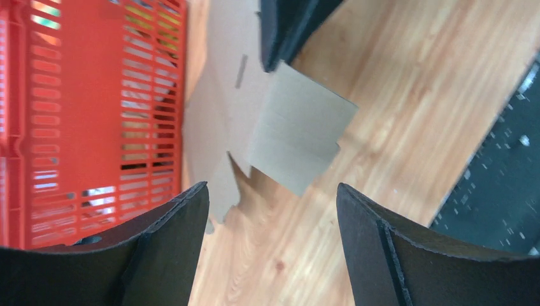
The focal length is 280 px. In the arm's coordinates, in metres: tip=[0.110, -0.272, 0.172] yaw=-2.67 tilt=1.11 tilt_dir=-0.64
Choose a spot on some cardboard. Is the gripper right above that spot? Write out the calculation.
Cardboard: pixel (267, 118)
Going straight down, the gripper lands at: (381, 179)
Offset right in the image ≈ -0.022 m
Offset up in the image ≈ 0.043 m
Image right, in the arm's axes = (cos(yaw), sin(yaw)) = (cos(-2.67), sin(-2.67)) = (-0.891, -0.454)
Image up, in the arm's axes = (-sin(yaw), cos(yaw)) = (0.454, -0.891)
Move = offset right × image right + offset up × image up = -0.022 × (-0.891, -0.454) + 0.043 × (0.454, -0.891) = (0.039, -0.028) m
New position = tip + move = (0.110, -0.272) + (0.039, -0.028) = (0.149, -0.300) m
Length of the move = √(0.039² + (-0.028)²) = 0.048 m
Lined up (within 0.02 m)? 0.048 ≥ 0.02, so no
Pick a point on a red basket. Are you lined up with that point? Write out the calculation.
Red basket: pixel (92, 55)
Going straight down, the gripper lands at: (381, 179)
Offset right in the image ≈ -0.311 m
Offset up in the image ≈ 0.153 m
Image right, in the arm's axes = (cos(yaw), sin(yaw)) = (cos(-2.67), sin(-2.67)) = (-0.891, -0.454)
Image up, in the arm's axes = (-sin(yaw), cos(yaw)) = (0.454, -0.891)
Move = offset right × image right + offset up × image up = -0.311 × (-0.891, -0.454) + 0.153 × (0.454, -0.891) = (0.347, 0.005) m
New position = tip + move = (0.110, -0.272) + (0.347, 0.005) = (0.457, -0.267) m
Length of the move = √(0.347² + 0.005²) = 0.347 m
Lined up (within 0.02 m)? 0.347 ≥ 0.02, so no
